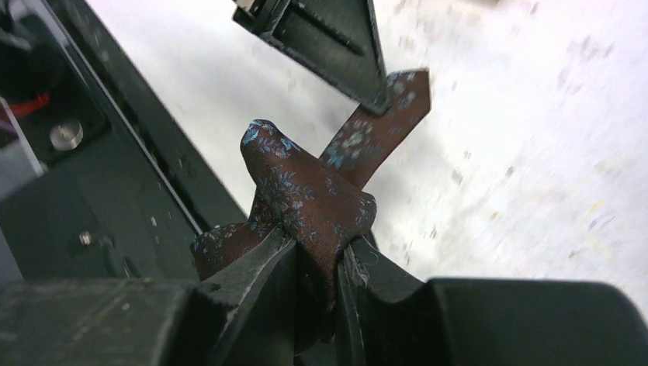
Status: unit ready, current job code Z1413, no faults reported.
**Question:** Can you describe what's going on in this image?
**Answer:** Black gripper fingers hold a bunched dark brown cloth with a blue floral pattern above a pale, speckled surface, with another black jaw-like part touching the cloth's end and dark equipment on the left.

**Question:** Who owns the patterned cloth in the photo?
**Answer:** I can't tell from the photo who owns the cloth.

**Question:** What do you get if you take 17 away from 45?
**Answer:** 28

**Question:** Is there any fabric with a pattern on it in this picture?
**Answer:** Yes, there is.

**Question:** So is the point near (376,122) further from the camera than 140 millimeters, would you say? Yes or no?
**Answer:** yes

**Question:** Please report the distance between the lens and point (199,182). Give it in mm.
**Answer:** 296

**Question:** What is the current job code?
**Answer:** The current job code is Z1413.

